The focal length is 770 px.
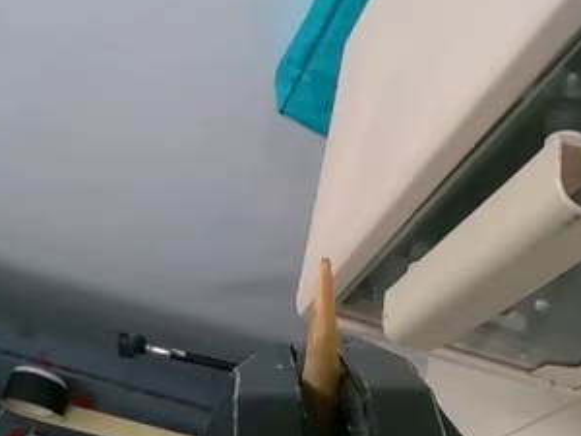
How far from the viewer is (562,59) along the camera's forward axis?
0.706ft

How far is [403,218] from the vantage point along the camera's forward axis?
0.956 feet

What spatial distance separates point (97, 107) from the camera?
96.5 centimetres

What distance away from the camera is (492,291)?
0.852 feet

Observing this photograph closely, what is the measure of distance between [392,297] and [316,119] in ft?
1.587

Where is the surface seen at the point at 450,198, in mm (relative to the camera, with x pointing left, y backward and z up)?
(-57, -275, 6)

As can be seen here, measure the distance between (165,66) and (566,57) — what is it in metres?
0.715

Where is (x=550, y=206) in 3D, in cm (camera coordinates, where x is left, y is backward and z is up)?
(-7.4, -21.9, 0.3)

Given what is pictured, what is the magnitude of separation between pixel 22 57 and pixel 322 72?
390 millimetres

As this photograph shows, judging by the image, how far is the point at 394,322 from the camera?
0.310 meters

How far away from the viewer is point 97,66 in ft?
2.966

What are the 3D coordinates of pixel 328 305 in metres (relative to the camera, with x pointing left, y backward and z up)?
(-0.005, -0.092, -0.011)

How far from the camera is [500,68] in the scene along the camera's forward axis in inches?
8.74

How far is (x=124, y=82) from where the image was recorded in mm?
918

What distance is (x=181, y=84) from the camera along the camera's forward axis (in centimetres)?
90.4
